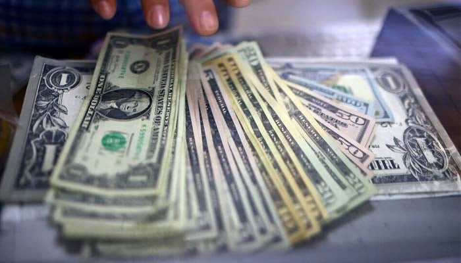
camera-to-banknote at (269, 146) distance (centimeters)	42.6
distance from camera to the wrinkled banknote at (126, 118) (centimeters)	43.1
